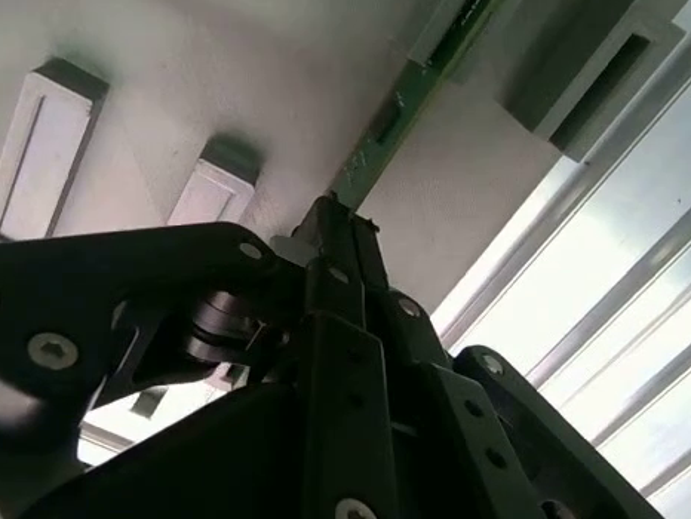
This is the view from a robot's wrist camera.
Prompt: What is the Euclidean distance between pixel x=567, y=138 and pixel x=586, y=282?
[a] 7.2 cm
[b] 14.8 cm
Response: a

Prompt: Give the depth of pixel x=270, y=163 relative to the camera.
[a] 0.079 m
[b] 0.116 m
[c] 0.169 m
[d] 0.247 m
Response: c

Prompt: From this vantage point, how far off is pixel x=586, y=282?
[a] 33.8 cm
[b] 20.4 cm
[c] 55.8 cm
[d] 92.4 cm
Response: b

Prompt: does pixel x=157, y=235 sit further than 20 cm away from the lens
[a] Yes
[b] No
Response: b

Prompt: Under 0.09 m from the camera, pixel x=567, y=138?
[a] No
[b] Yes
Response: a

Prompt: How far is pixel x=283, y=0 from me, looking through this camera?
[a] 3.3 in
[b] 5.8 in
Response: b

